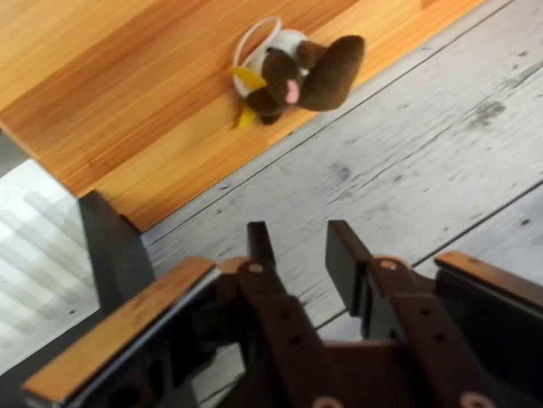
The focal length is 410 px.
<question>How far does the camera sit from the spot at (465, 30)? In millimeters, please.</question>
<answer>Around 264 mm.</answer>
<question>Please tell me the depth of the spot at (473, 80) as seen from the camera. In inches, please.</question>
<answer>Close to 9.5 in.</answer>
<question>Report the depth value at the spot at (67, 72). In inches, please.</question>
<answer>The depth is 7.5 in.</answer>
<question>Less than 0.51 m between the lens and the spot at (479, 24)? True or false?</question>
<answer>true</answer>
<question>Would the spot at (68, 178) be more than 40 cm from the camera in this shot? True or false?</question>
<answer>false</answer>
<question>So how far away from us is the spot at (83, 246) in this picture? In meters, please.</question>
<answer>It's about 0.250 m away.</answer>
